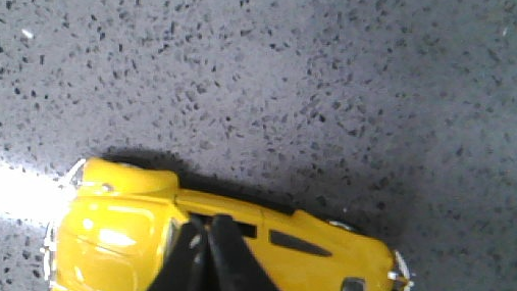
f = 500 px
sideways and vertical correction to aim the gripper at the yellow beetle? I need it in cm. Digits only. Use signs: + is right and down. (3.5, 1.6)
Please tell me the depth of the yellow beetle as seen from the camera. I need it in cm. Digits only. 13.8
